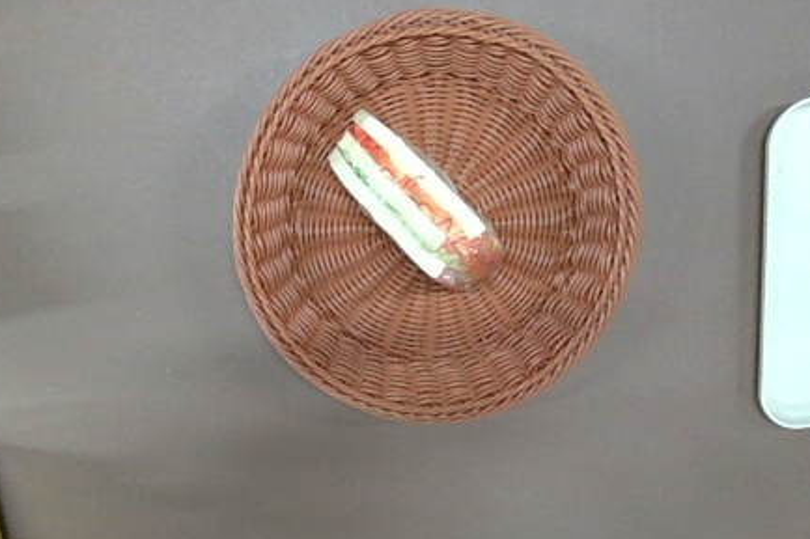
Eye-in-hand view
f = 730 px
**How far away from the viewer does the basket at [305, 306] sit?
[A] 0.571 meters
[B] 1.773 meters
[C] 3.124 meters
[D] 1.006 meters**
A

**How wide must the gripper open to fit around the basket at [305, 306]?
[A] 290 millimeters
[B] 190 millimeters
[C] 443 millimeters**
A

